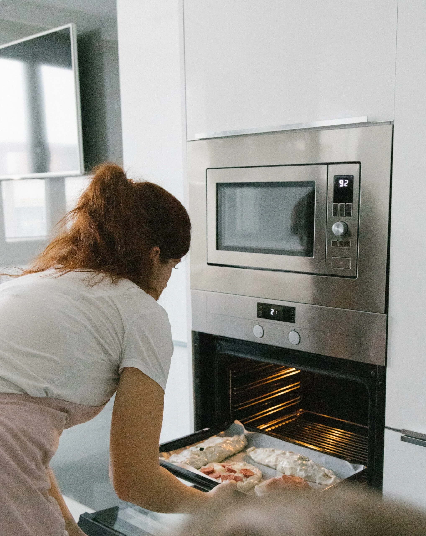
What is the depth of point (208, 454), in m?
1.620
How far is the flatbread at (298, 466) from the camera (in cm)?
155.1
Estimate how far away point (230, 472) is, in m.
1.536
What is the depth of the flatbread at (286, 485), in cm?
141.4
